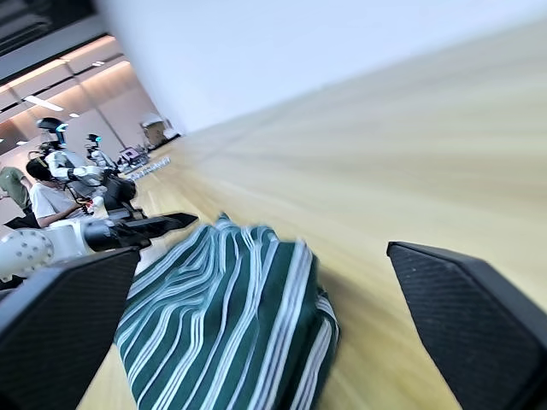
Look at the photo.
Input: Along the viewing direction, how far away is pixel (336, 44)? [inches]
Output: Its depth is about 27.8 inches.
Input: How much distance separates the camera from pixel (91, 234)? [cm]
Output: Estimated at 40.0 centimetres.
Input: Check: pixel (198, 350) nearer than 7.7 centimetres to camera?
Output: No
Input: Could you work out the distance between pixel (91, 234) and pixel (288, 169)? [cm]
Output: It's about 33.4 centimetres.
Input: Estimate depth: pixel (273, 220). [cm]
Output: Close to 34.5 centimetres.
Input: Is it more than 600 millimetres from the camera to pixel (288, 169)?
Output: No
